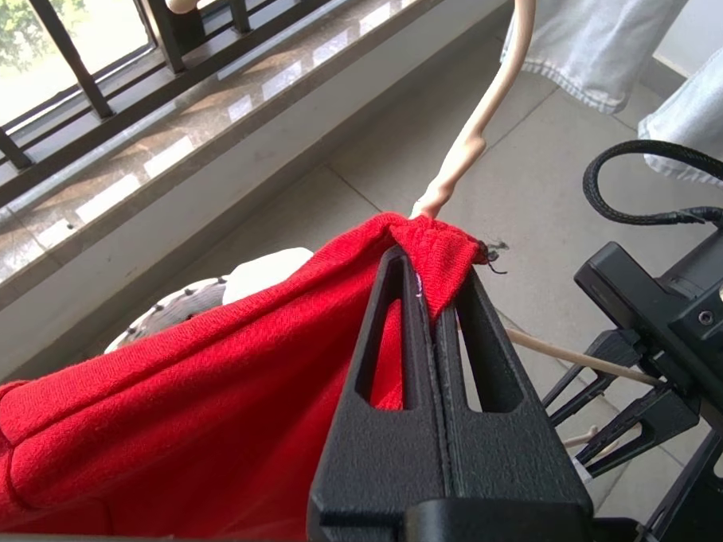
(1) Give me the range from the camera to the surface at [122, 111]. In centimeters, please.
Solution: 77.7 cm.
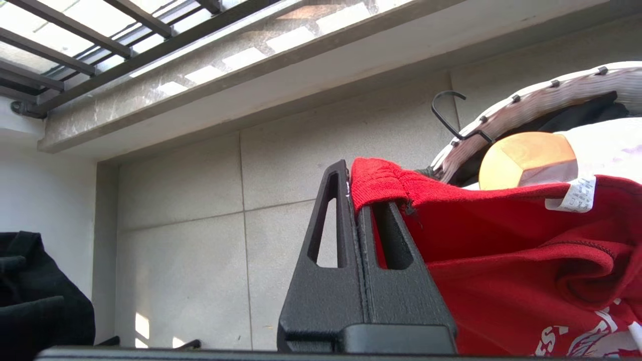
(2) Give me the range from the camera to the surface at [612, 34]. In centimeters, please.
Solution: 62.7 cm.
